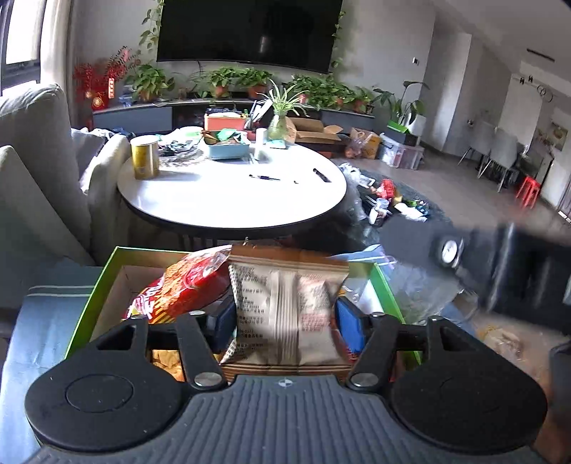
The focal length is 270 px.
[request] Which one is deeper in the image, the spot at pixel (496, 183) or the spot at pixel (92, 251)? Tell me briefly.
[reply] The spot at pixel (496, 183) is further.
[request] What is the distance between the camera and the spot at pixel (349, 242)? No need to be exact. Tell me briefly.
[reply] 81 centimetres.
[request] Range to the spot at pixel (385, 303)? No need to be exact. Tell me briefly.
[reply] It's about 25 centimetres away.
